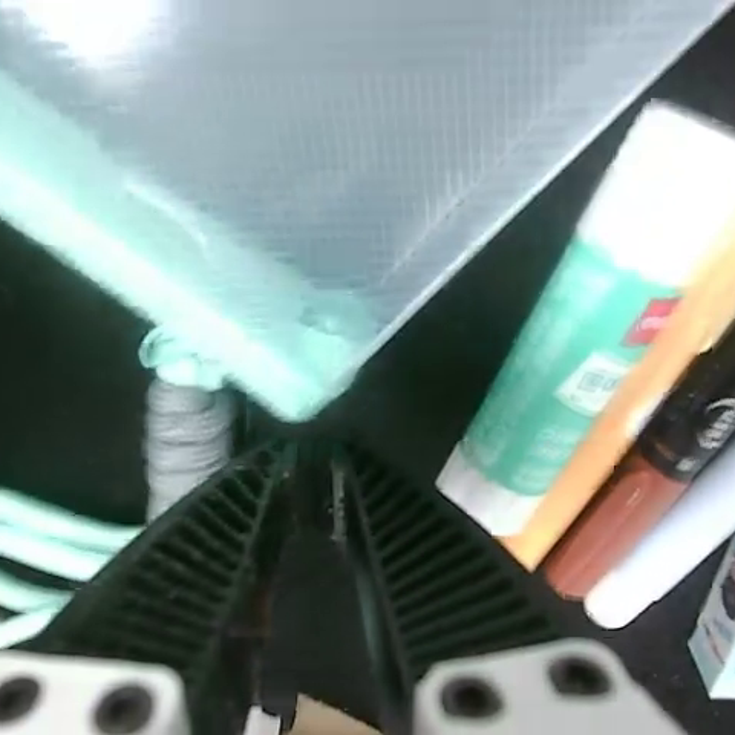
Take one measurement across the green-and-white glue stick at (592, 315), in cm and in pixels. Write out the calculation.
True size: about 1.8 cm
Edges: (547, 284), (646, 351)
Size in the image = sqrt((646 - 547)^2 + (351 - 284)^2) = 120 px
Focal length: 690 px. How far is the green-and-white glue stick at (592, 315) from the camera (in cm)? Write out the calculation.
Depth = focal length * true size / size in the image = 690 * 1.8 / 120 = 10.3 cm
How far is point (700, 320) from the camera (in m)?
0.107
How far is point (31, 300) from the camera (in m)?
0.128
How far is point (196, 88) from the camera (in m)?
0.106
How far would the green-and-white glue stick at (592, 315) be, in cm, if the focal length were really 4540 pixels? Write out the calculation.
Depth = focal length * true size / size in the image = 4540 * 1.8 / 120 = 68.1 cm
